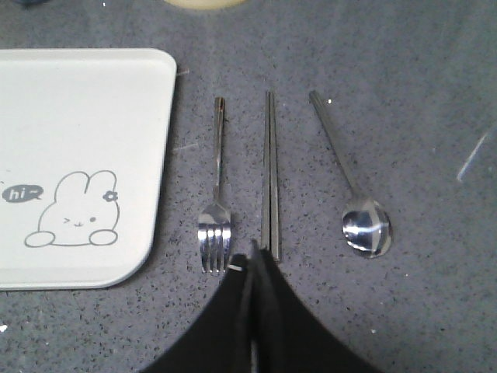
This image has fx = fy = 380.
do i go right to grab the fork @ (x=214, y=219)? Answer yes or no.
no
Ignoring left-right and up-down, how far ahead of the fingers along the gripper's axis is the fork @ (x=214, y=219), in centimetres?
16.7 cm
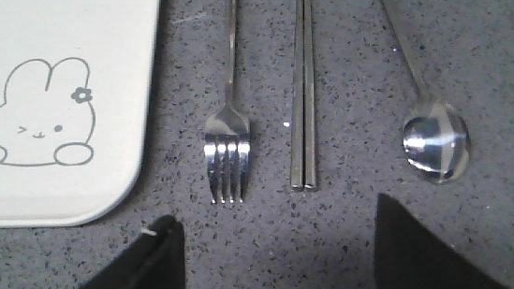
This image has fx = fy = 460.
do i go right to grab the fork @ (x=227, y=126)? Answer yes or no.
no
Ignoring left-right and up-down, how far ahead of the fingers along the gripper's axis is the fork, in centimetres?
14.0 cm
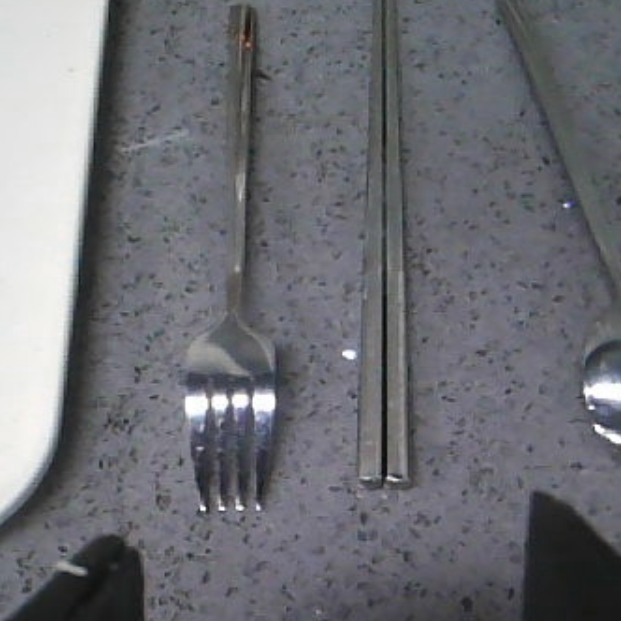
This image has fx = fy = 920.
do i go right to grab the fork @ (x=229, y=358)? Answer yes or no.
no
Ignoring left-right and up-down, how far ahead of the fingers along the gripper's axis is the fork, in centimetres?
13.9 cm
